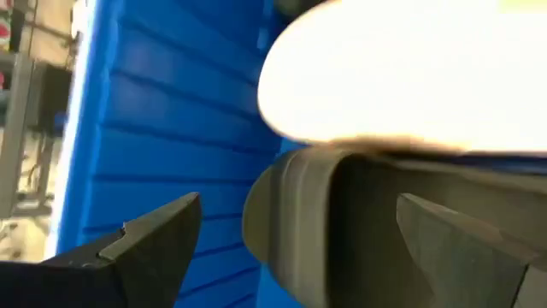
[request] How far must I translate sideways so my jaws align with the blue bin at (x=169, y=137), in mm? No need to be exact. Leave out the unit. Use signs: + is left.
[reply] 87
